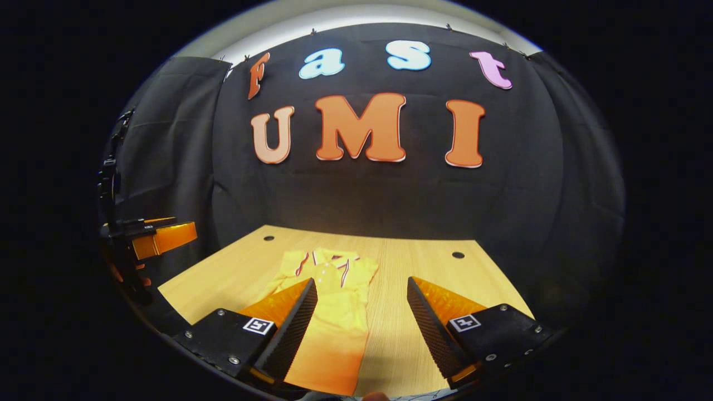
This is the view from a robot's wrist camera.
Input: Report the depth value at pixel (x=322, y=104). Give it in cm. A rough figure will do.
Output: Roughly 62 cm.
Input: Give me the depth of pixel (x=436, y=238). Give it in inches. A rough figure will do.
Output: The depth is 29 in.
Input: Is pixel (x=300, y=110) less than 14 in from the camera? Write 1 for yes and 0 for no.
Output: 0
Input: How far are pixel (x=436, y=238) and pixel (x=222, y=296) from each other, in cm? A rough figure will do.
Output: Around 84 cm, point to point.
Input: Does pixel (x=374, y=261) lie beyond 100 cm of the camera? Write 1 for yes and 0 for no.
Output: 0
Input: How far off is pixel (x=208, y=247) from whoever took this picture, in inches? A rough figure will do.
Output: I'd say 33 in.
